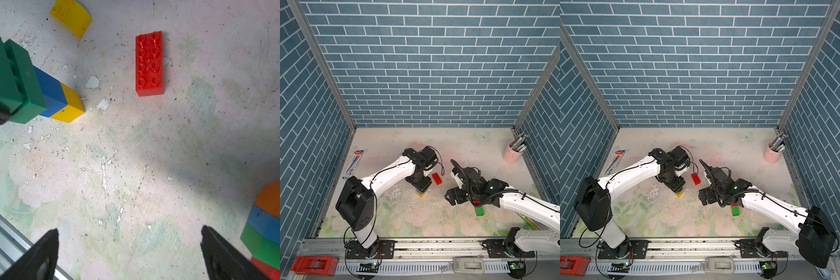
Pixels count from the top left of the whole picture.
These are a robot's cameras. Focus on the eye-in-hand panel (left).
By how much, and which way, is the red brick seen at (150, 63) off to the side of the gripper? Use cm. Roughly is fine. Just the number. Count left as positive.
-3
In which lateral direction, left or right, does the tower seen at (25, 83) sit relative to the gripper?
left
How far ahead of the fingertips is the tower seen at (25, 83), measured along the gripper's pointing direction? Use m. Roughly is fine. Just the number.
0.08
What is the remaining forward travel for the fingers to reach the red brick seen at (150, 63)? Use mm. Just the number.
141
